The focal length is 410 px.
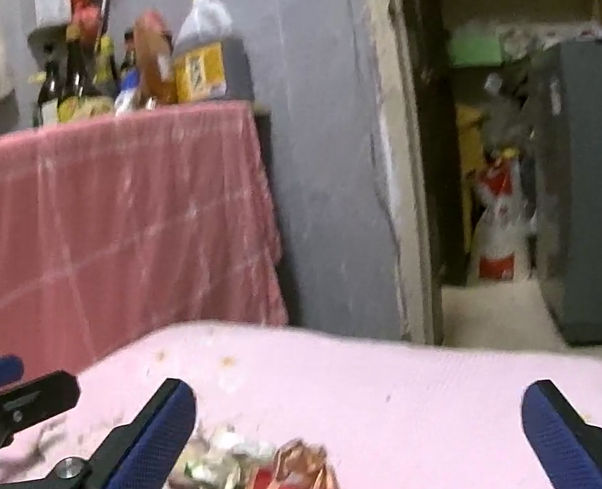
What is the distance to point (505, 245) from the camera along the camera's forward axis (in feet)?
4.719

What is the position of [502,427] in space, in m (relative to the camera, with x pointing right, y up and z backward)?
(0.115, -0.107, -0.199)

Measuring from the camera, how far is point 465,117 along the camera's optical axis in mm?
1408

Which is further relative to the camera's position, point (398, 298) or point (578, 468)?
point (398, 298)

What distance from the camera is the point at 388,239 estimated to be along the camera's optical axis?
71.4 centimetres

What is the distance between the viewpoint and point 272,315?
0.691 m

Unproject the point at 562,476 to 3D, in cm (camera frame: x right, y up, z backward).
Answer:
(5.9, -5.4, -6.8)

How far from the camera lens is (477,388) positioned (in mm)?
243

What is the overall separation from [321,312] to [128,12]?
836 millimetres

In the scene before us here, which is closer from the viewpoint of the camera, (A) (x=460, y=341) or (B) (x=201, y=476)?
(B) (x=201, y=476)

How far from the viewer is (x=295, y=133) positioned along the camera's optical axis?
72.1cm

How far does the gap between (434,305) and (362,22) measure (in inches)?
22.12

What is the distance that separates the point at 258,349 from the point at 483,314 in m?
1.151

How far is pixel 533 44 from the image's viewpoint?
1.398 m

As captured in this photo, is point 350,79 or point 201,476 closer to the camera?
point 201,476

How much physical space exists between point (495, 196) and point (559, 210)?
1.492 ft

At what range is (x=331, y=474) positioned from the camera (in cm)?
18.1
